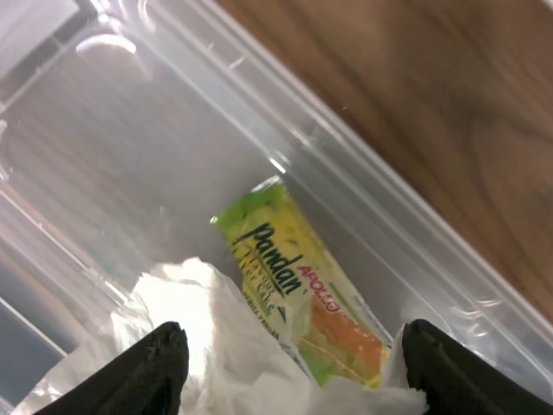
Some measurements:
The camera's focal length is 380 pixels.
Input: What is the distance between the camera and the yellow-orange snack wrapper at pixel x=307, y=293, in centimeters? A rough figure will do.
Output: 18 centimeters.
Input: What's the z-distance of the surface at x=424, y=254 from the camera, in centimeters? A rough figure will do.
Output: 23 centimeters.
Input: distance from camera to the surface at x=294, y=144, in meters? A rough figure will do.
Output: 0.23 meters.
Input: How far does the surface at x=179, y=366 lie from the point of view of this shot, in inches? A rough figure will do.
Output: 4 inches.
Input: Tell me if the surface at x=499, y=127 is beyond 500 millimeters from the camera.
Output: Nope.
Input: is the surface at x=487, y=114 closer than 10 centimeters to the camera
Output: Nope.
